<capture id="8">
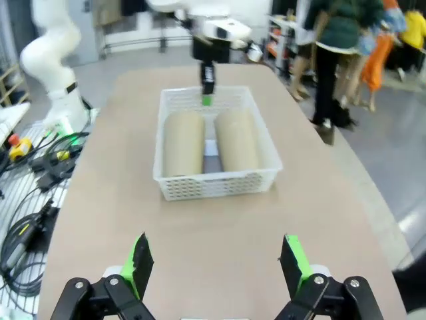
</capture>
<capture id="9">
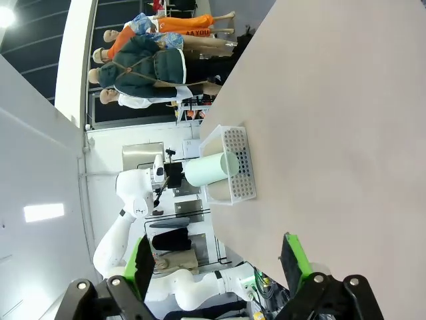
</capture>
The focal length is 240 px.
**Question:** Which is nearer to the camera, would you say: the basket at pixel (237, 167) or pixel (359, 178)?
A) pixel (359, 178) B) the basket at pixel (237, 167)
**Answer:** A

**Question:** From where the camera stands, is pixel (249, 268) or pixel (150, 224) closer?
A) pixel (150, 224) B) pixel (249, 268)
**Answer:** B

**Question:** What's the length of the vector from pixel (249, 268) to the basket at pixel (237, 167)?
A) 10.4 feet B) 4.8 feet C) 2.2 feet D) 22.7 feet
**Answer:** C

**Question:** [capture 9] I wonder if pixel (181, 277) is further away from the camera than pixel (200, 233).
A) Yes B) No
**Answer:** B

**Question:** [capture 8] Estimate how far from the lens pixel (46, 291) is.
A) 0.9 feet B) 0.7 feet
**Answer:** A

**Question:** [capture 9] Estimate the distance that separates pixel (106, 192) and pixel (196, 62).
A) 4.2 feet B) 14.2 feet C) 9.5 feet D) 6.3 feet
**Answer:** C

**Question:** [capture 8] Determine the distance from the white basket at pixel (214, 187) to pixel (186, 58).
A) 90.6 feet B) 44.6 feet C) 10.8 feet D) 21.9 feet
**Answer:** C

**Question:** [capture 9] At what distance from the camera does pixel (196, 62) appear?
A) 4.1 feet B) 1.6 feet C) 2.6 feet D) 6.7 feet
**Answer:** D

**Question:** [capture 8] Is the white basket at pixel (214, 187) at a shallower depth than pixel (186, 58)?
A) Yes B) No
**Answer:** A

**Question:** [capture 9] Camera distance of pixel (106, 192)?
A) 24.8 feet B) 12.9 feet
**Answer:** B

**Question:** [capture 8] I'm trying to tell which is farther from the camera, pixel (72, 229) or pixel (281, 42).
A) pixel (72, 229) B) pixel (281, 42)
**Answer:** B

